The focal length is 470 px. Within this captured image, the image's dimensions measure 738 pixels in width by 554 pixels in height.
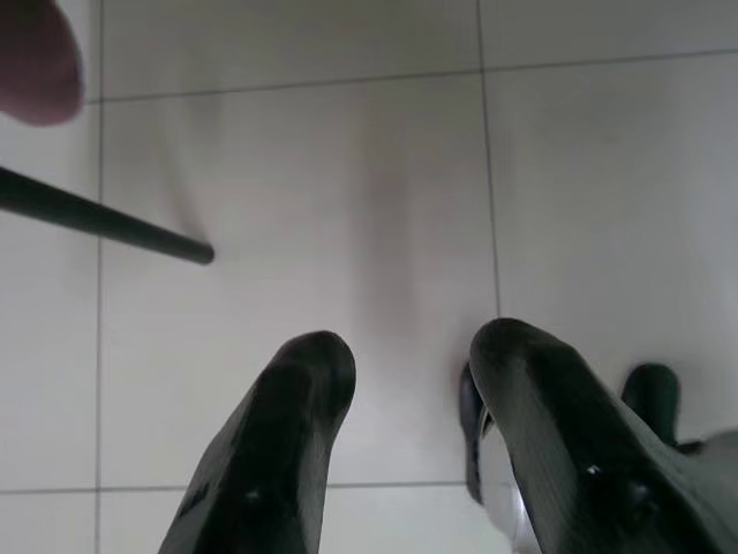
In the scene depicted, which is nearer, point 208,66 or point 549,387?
point 549,387

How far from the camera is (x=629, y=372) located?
62.1 cm

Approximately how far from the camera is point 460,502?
62.5 cm

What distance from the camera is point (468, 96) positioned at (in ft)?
2.242

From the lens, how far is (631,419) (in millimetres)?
66

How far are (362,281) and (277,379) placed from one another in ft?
1.889

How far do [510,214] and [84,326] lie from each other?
627 mm

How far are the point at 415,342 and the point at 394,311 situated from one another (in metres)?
0.051

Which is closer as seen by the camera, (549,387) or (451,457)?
(549,387)

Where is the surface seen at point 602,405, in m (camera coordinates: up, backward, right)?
(-0.018, -0.066, 0.032)

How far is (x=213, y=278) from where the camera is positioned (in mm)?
671

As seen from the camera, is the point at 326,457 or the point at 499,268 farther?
the point at 499,268

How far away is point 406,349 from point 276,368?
1.862ft

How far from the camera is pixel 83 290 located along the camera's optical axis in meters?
0.673

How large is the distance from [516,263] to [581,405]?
23.43 inches

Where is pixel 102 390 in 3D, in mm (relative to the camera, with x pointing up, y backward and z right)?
(-161, -662, -391)

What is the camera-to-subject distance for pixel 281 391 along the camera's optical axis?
0.235ft

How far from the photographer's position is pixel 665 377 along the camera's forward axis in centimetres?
58.9

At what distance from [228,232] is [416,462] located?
42.0 centimetres

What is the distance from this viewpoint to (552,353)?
0.077 meters

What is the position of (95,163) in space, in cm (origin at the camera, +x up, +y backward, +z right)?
(17.4, -70.5, -42.8)
